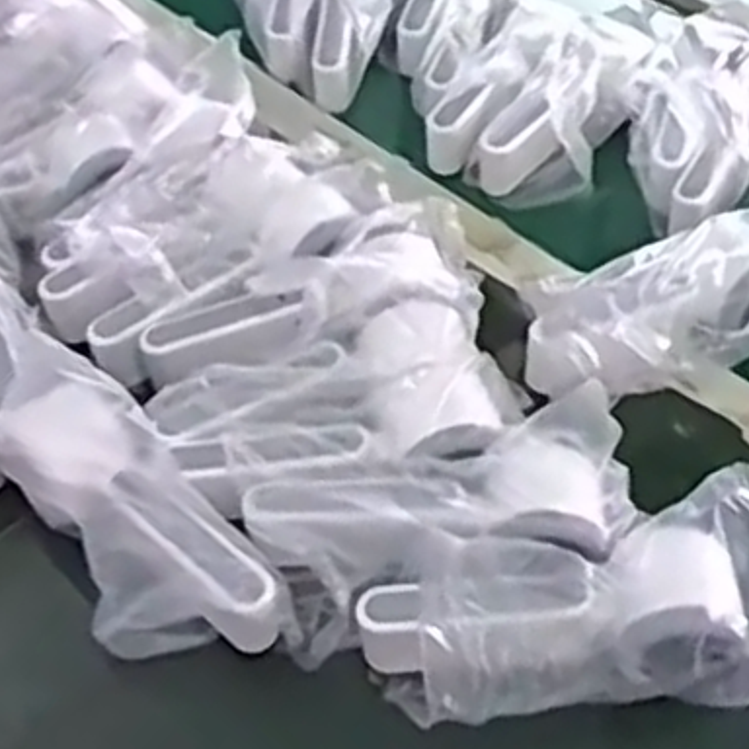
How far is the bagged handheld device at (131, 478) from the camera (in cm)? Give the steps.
Edge pixels: (20, 354), (262, 652)
Actual size ~ 17.6 cm
Size in the image = sqrt((262 - 20)**2 + (652 - 354)**2) = 384 px
Focal length ~ 1240 px
Distance = focal length * actual size / size in the image = 1240 * 17.6 / 384 = 56.8 cm
